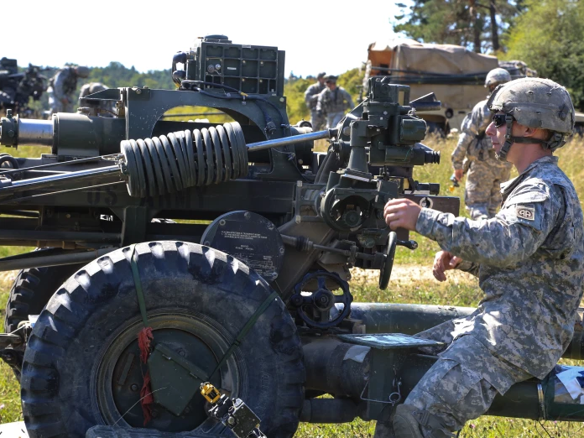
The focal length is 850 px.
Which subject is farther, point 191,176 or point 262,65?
point 262,65

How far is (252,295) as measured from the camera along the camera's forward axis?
158 inches

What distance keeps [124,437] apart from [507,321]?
5.88 feet

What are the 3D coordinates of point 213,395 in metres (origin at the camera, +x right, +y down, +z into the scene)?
(-0.36, 0.80, 3.87)

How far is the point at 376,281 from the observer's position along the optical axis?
932 centimetres

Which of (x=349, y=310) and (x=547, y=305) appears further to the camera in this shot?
(x=349, y=310)

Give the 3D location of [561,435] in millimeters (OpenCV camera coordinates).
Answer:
(1610, 1289, 5101)

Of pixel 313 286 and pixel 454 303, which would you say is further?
pixel 454 303

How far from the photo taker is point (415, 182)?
537 cm

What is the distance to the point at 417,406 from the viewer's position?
12.5ft

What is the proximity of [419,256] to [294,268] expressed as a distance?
20.3ft

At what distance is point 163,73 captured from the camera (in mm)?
75563

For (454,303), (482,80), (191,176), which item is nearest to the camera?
(191,176)

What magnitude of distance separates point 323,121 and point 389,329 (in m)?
15.1

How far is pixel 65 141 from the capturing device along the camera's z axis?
201 inches

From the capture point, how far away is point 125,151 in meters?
4.49

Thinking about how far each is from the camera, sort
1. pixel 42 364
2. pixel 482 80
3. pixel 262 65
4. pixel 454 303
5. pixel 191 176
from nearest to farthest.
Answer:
pixel 42 364, pixel 191 176, pixel 262 65, pixel 454 303, pixel 482 80

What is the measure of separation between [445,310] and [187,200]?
5.88 ft

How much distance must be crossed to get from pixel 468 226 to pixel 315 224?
1461 millimetres

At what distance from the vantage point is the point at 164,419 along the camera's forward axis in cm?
402

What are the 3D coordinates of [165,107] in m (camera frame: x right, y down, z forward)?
(-0.75, -0.66, 5.08)

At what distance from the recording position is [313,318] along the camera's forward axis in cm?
492

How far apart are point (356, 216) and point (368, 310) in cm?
104
